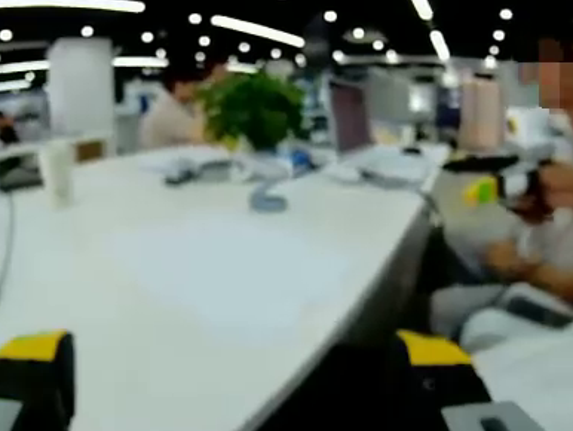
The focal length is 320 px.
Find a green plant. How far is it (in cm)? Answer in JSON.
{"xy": [256, 106], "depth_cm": 79.5}
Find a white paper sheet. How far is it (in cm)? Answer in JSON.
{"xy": [247, 275], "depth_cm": 35.6}
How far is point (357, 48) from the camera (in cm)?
567.3
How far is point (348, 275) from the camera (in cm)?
34.0
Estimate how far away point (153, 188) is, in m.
0.77
